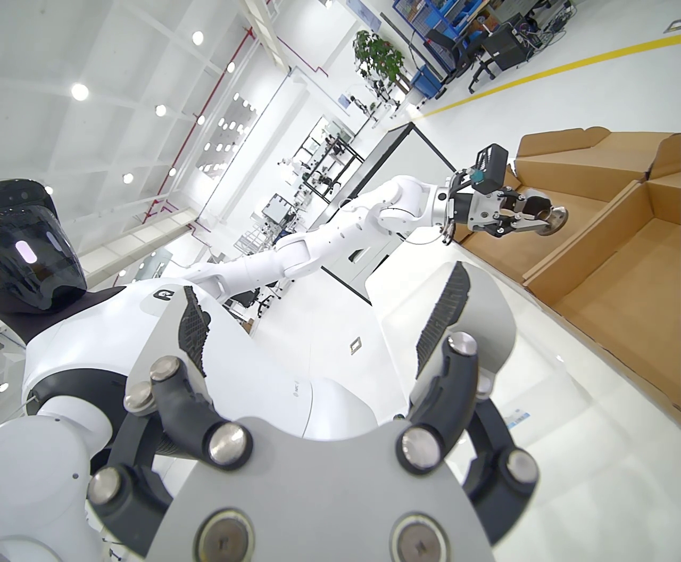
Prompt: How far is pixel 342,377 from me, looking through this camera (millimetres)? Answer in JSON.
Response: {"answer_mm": 2114}

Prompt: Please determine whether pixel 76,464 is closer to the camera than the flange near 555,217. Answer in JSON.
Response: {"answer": true}

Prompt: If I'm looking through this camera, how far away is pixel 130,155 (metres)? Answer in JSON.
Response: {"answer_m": 4.562}

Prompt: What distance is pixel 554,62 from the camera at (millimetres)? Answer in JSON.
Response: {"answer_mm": 2101}

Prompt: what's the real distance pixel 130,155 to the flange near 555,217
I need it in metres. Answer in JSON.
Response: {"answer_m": 6.131}

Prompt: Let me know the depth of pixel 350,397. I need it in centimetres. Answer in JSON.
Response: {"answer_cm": 58.1}

